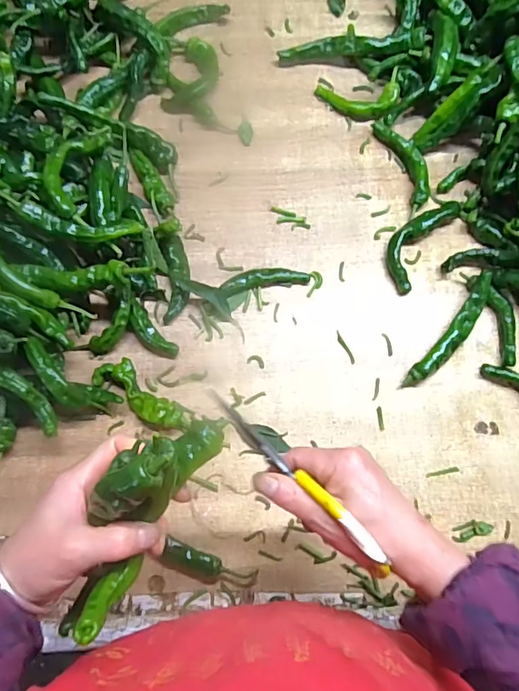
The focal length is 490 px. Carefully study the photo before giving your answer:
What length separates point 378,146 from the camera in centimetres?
61.9

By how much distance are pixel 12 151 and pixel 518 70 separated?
568 mm

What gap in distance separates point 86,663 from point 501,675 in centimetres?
26.1

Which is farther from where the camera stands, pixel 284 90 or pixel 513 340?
pixel 284 90

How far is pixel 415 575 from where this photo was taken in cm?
31.7

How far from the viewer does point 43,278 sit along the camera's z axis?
0.502 meters

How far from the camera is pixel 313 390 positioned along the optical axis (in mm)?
539

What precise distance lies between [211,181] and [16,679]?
1.700ft

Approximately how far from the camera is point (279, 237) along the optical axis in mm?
585

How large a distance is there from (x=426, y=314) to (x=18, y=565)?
46.5cm

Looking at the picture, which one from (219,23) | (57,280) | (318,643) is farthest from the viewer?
(219,23)

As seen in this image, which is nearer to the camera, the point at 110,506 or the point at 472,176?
the point at 110,506

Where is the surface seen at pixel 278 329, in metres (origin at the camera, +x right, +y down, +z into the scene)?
(0.022, -0.019, 0.555)

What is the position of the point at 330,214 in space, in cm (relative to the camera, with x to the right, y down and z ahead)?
(8.7, -15.9, 59.4)

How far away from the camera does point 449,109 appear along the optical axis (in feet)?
1.911

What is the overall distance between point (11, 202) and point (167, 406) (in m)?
0.254

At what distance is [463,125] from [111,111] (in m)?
0.429

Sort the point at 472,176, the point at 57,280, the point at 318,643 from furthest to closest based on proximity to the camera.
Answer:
the point at 472,176 > the point at 57,280 > the point at 318,643

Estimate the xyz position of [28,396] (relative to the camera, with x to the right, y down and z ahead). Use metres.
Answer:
(-0.223, 0.049, 0.473)

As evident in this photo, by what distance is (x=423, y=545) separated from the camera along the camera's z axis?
32.3cm

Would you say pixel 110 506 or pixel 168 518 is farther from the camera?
pixel 168 518

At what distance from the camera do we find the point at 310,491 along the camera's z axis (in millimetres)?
333

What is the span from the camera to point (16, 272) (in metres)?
0.495
